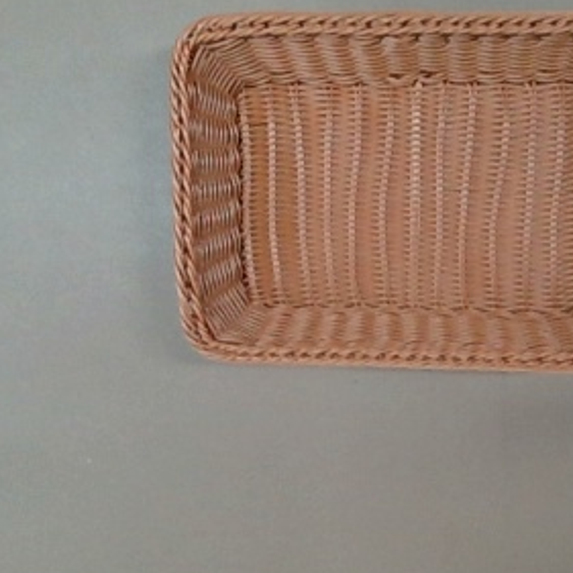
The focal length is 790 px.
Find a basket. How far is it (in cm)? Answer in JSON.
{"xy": [408, 186], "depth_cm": 61.1}
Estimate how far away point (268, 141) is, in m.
0.613
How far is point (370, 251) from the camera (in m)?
0.622
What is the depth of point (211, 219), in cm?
59.0
